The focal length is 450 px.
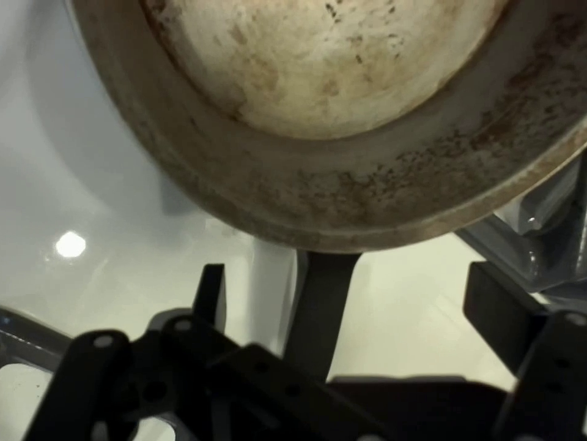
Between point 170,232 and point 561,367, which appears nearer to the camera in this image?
point 561,367

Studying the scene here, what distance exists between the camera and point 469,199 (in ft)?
0.45

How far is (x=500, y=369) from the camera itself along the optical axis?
268 mm

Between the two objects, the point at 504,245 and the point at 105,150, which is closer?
the point at 105,150

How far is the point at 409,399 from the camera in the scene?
9.2 cm

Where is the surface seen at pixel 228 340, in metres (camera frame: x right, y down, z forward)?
(-0.016, 0.029, 0.107)

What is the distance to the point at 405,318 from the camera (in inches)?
9.43

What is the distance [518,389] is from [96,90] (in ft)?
0.53

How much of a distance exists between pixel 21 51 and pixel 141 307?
4.40 inches

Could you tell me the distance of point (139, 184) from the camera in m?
0.18

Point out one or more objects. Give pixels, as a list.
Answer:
- silver pot (334, 178)

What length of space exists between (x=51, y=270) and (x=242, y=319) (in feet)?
0.29

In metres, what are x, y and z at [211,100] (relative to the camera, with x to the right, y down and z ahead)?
(-0.029, -0.043, 0.158)

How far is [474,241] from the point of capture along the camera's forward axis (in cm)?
23.0

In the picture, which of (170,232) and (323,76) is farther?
(170,232)

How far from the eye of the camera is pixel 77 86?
0.16m

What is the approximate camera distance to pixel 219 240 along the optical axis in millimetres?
198

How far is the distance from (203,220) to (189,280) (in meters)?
0.03
